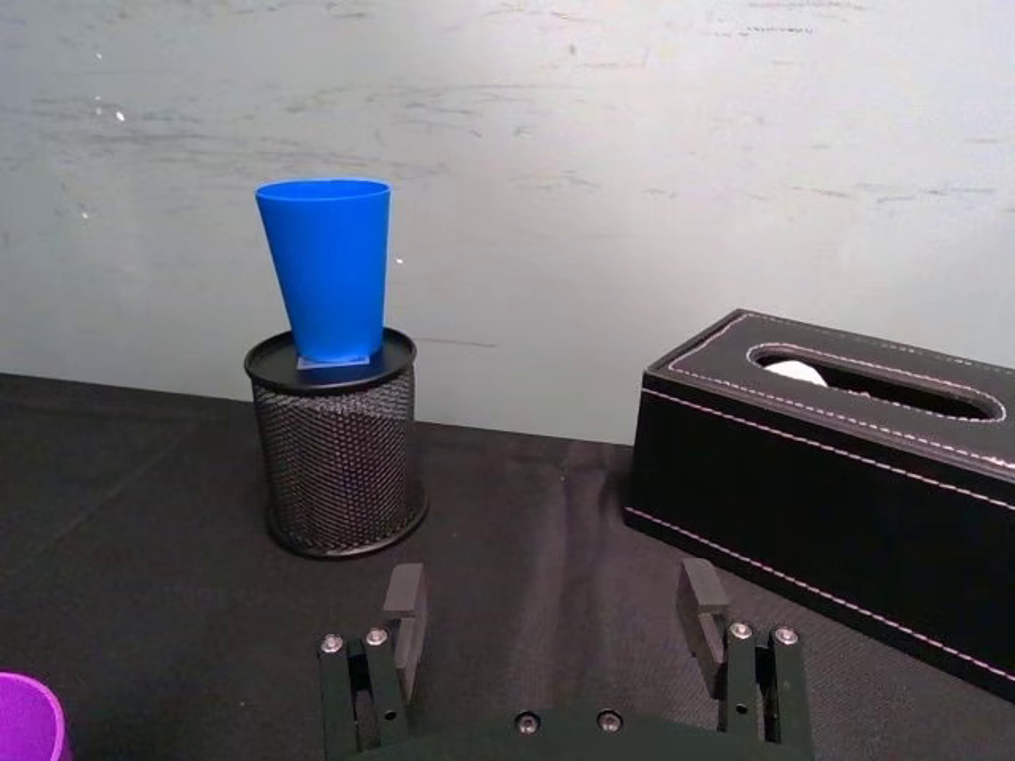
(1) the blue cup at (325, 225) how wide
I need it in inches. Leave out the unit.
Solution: 2.0
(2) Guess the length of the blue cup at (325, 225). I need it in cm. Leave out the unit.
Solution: 9.4
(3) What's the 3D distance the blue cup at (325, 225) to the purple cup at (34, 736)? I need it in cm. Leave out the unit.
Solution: 20.2
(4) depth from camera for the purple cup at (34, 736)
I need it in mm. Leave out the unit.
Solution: 168
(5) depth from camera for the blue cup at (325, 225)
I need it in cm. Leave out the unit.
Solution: 27.4
